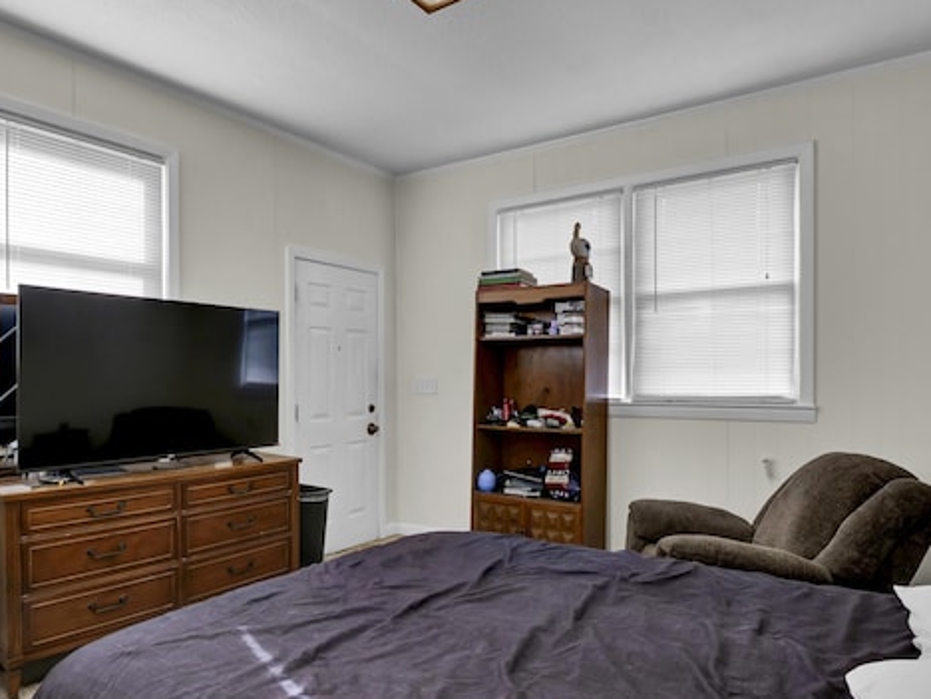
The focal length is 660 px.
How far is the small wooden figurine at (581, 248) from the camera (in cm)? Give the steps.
Edges: (579, 222), (582, 282)
Physical span ~ 36.6 cm
Apparent span = sqrt((582 - 579)**2 + (282 - 222)**2) = 60 px
Depth = focal length * physical span / apparent span = 660 * 36.6 / 60 = 402.6 cm
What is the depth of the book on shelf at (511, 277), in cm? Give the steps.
Edges: (478, 280), (537, 279)
Physical span ~ 37.3 cm
Apparent span = sqrt((537 - 478)**2 + (280 - 279)**2) = 59 px
Depth = focal length * physical span / apparent span = 660 * 37.3 / 59 = 417.3 cm
